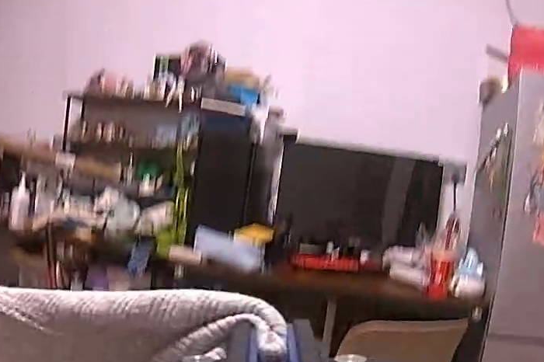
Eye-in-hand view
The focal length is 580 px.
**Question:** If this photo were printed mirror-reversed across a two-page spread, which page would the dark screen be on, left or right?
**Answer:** left

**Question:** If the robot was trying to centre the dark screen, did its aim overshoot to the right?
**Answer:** no

